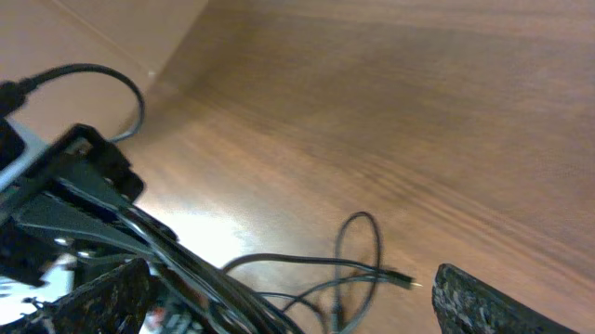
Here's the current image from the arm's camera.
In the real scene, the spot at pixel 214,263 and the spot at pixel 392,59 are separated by 466mm, point to point.
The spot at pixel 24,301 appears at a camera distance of 380mm.
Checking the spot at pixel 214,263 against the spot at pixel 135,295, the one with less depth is the spot at pixel 135,295.
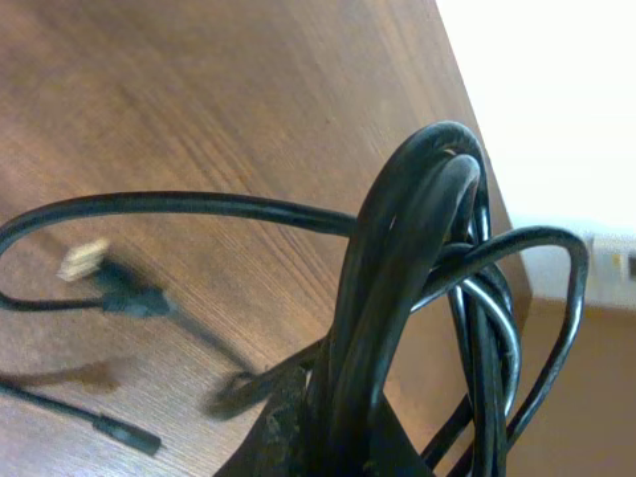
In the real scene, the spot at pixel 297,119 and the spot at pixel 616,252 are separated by 697mm, point to point.
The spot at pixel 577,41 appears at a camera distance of 516mm.
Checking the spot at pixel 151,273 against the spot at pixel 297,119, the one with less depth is the spot at pixel 151,273.
